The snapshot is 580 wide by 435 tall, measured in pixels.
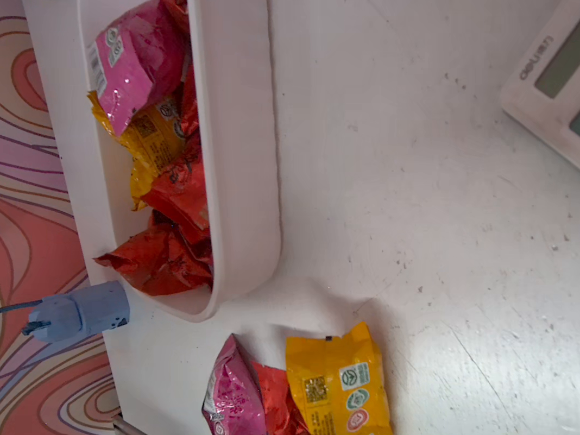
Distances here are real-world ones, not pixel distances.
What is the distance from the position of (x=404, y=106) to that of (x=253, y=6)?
0.13m

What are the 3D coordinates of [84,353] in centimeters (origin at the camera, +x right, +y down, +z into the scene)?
(-33.1, 21.5, 67.4)

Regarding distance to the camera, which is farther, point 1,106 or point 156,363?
point 1,106

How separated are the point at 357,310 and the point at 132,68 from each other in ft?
0.66

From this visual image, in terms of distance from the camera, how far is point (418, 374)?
8.33 inches

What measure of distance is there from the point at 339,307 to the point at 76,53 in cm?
48.8

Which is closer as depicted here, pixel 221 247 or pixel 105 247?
pixel 221 247

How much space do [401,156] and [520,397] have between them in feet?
0.46

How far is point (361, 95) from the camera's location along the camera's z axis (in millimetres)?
223

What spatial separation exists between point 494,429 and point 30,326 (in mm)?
516

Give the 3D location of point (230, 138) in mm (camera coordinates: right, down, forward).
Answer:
(-34, -45, 249)

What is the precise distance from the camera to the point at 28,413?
2.050ft

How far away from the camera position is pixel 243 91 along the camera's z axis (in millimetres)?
258

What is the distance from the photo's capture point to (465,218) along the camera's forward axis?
0.591 feet

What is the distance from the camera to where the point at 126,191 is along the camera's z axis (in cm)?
36.7

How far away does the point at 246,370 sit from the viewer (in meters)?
0.34

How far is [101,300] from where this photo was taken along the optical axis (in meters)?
0.53

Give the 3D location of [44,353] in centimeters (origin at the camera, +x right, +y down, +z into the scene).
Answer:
(-37.3, 20.3, 64.7)

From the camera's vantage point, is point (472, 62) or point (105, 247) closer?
point (472, 62)

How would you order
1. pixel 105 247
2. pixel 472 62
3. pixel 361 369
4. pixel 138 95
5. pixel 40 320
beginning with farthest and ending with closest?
pixel 105 247
pixel 40 320
pixel 138 95
pixel 361 369
pixel 472 62

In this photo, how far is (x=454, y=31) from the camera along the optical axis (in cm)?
17.7

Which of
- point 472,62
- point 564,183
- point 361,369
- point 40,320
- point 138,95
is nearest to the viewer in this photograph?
point 564,183

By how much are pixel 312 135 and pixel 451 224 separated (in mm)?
114
